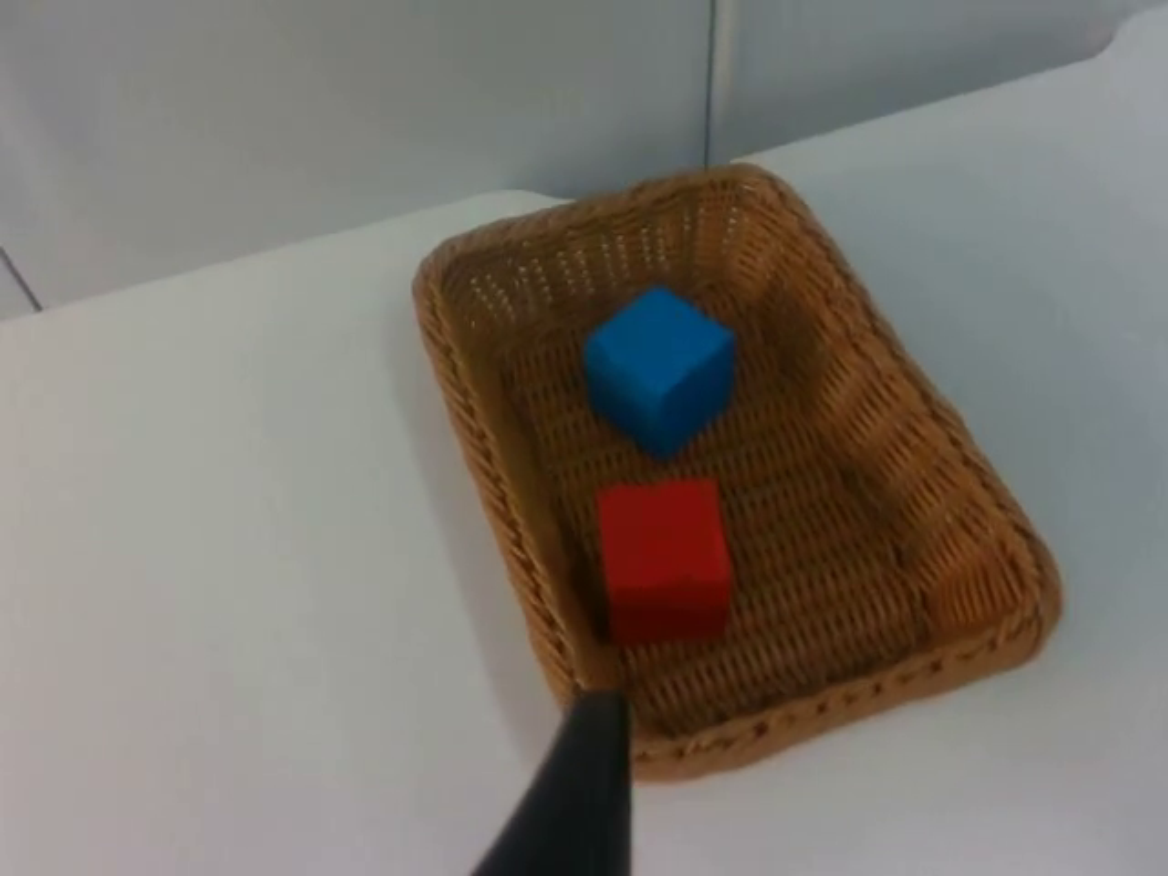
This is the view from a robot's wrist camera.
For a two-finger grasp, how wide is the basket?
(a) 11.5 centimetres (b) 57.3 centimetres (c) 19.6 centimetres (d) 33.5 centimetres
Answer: (c) 19.6 centimetres
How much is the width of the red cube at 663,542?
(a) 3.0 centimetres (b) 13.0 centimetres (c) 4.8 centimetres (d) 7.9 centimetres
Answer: (c) 4.8 centimetres
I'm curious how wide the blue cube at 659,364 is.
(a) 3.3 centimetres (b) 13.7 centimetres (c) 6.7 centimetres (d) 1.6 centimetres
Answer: (c) 6.7 centimetres
